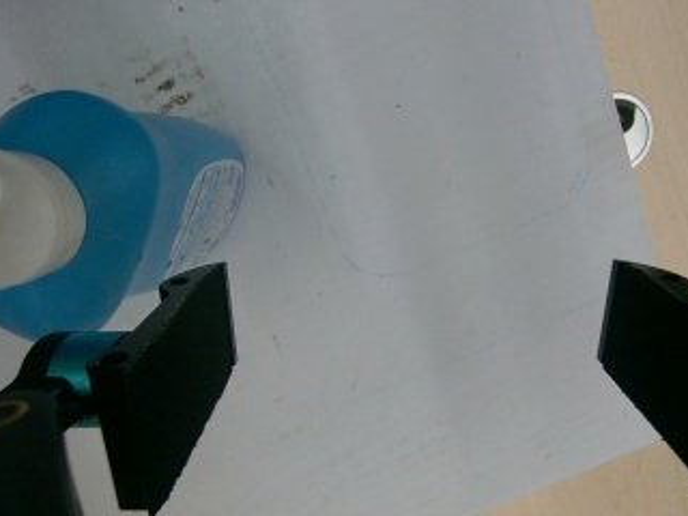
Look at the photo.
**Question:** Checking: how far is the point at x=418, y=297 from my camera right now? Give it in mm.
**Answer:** 313

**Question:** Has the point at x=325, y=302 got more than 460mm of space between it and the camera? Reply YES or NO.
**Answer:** NO

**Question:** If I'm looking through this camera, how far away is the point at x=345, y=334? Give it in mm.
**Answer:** 315

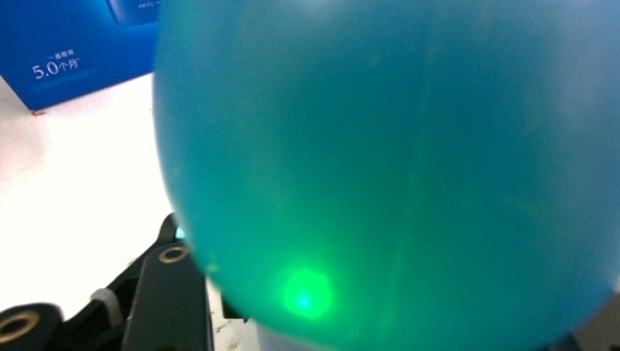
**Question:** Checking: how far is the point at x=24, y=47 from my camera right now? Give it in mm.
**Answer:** 239

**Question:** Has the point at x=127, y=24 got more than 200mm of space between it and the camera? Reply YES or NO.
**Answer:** YES

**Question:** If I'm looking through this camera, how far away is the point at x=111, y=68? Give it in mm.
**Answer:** 285

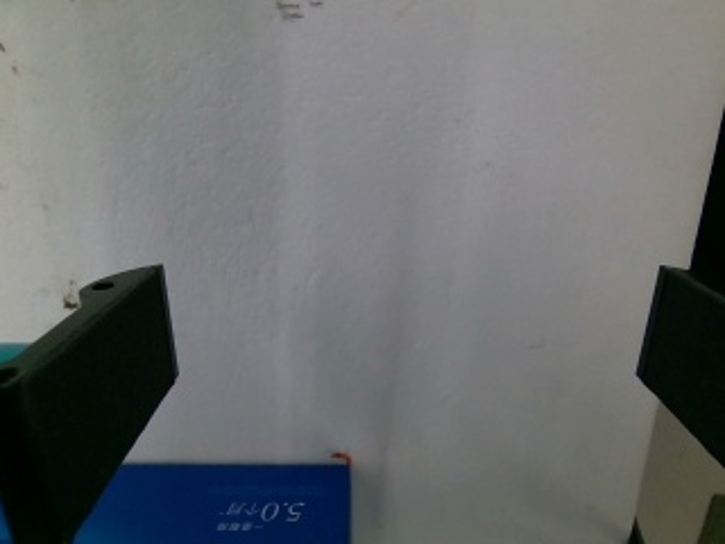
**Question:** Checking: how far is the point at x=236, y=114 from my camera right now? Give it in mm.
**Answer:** 182

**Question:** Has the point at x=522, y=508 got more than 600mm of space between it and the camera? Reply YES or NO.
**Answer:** NO

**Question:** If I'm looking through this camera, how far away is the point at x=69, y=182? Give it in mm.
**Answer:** 188

